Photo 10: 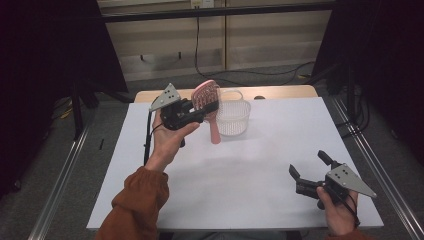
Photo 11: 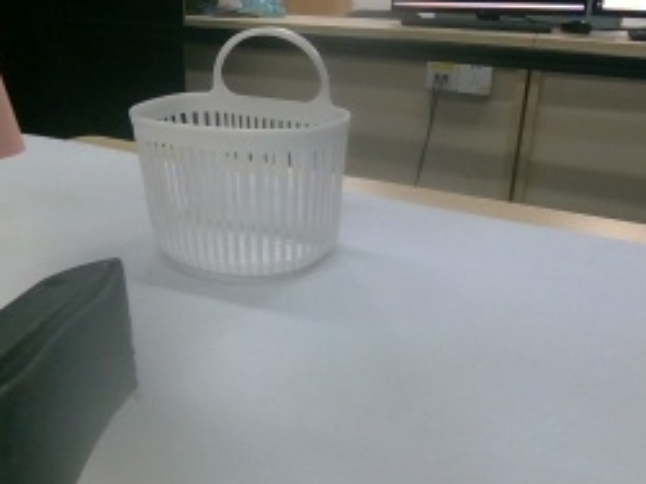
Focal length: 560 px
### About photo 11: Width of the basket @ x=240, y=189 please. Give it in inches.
5.1in

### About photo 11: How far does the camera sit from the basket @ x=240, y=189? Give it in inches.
12.4in

